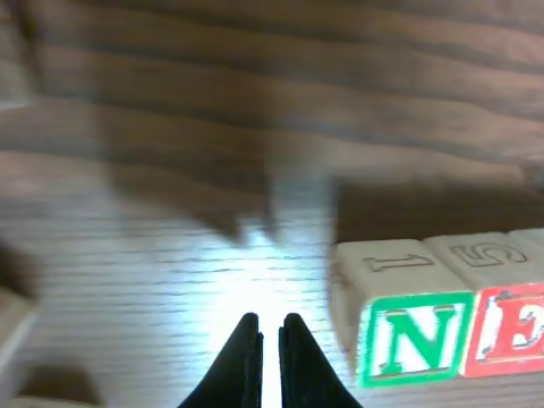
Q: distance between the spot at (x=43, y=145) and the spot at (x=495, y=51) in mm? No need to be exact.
127 millimetres

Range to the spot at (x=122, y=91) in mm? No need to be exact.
94 millimetres

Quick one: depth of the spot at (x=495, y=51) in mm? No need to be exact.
103 millimetres

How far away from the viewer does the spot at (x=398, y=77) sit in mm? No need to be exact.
102 millimetres

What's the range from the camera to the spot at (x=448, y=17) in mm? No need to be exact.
98 millimetres

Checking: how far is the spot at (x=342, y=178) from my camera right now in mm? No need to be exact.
110 millimetres

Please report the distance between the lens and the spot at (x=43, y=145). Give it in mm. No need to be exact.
96 millimetres

